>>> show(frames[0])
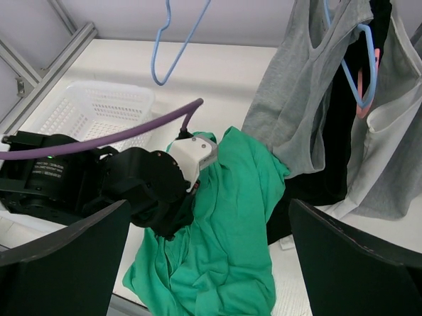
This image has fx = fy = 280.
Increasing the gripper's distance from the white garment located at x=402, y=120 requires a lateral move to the left.
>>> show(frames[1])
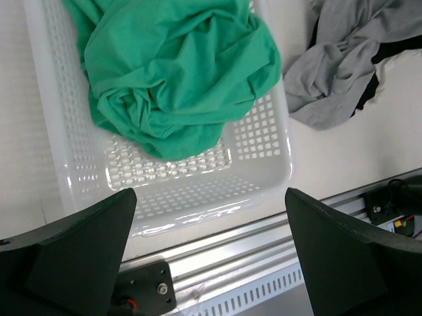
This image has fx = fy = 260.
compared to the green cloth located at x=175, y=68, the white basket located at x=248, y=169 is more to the right in this shot.
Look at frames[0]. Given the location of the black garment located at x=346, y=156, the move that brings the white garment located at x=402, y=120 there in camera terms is 1.4 in to the left, 1.5 in down and 2.5 in forward.
